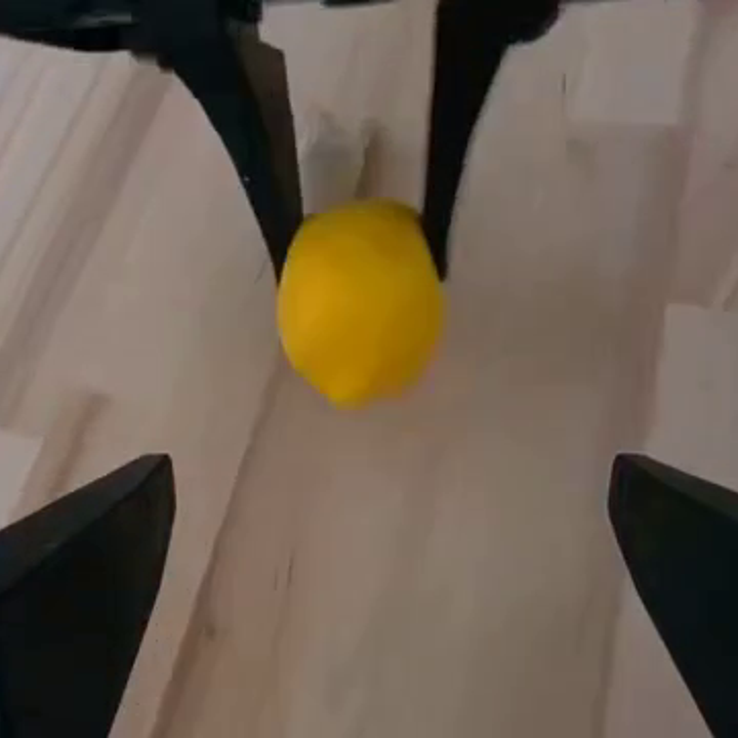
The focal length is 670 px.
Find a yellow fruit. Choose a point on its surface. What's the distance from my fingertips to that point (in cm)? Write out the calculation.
Where the fingertips would meet: pixel (402, 491), depth ≈ 11.0 cm
Yellow fruit: pixel (361, 296), depth ≈ 17.3 cm
Forward = object depth - fingertip depth = 17.3 - 11.0 = 6.3 cm
Right of the fingertips ≈ -0.5 cm
Down from the fingertips ≈ -4.0 cm
Distance = √(forward² + right² + down²) = √(6.3² + (-0.5)² + (-4.0)²) = 7.5 cm
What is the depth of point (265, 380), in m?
0.268
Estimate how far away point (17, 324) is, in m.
0.311
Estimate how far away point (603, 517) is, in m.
0.219
